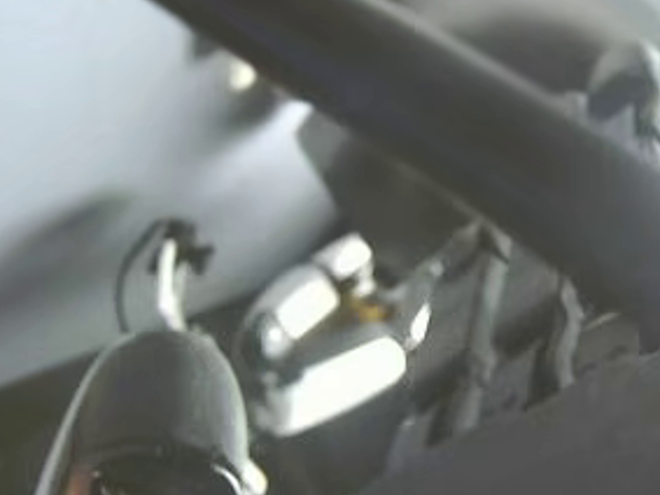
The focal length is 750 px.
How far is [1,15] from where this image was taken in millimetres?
307

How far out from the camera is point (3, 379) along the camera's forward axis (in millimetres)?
768

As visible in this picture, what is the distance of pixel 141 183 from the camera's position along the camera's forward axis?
0.51 m

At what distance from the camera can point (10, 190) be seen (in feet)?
1.42

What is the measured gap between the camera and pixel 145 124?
0.44 meters

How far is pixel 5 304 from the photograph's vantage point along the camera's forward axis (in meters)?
0.59

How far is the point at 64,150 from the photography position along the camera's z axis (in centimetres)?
42.3
